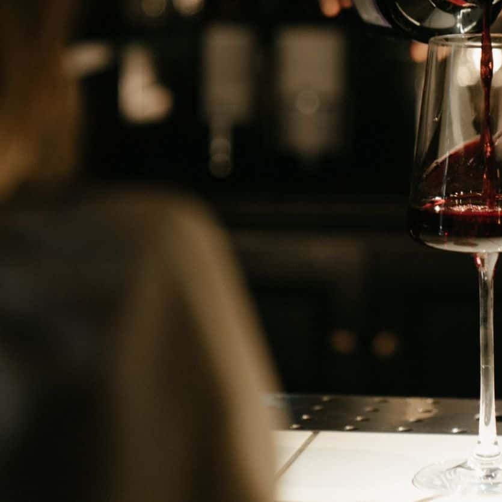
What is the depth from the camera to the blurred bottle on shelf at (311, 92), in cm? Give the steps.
Edge pixels: (310, 25), (310, 160)
Actual size across the view ≈ 16.1 cm
Size in pixels = 160 − 25 = 135 px
Focal length ≈ 2390 px
Distance from the camera = focal length × actual size / size in pixels = 2390 × 16.1 / 135 = 285.0 cm
